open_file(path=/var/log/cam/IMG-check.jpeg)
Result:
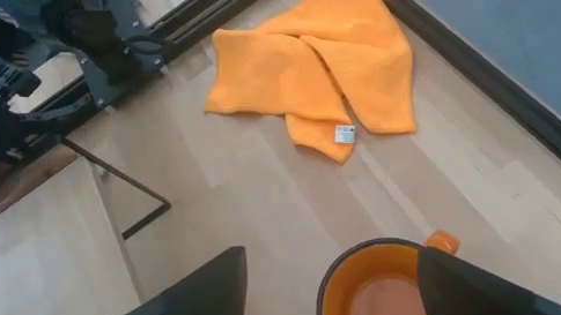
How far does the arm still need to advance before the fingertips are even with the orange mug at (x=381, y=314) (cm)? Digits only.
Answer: 21.1
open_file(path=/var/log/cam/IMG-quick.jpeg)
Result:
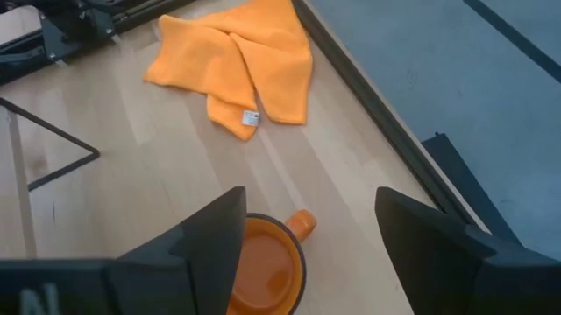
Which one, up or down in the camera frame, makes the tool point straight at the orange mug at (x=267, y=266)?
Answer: down
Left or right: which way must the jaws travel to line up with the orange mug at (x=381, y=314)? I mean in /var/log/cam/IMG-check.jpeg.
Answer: right
